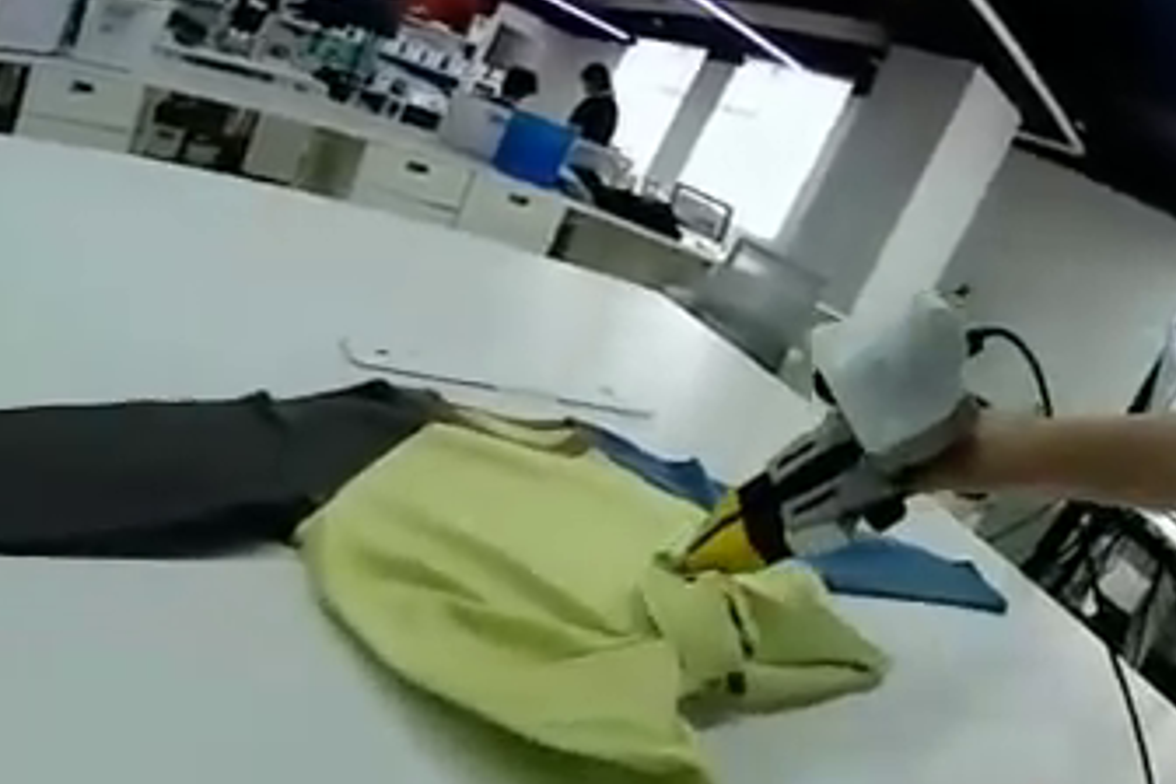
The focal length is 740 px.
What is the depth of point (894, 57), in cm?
411.0
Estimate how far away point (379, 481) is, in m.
0.372
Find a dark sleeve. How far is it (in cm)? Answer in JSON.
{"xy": [134, 481], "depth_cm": 27.0}
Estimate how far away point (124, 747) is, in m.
0.175
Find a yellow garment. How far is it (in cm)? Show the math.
Pixel: (491, 568)
Endpoints: (351, 483), (757, 709)
Size in the image = √((757 - 351)² + (709 - 483)²) = 465 px
True size ≈ 24.0 cm
Depth = focal length · true size / size in the image = 740 · 24.0 / 465 = 38.2 cm
